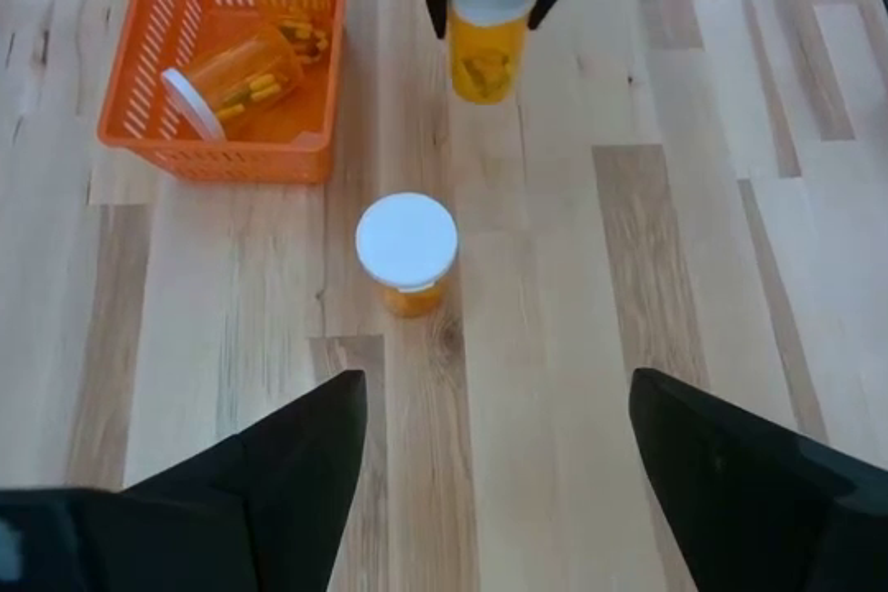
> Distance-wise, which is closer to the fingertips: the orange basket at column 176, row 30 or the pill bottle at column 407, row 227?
The pill bottle
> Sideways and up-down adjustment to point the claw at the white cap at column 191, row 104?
15.5 centimeters to the left, 5.8 centimeters up
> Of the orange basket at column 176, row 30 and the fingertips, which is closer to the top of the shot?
The orange basket at column 176, row 30
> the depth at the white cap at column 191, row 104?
Roughly 28.8 centimeters
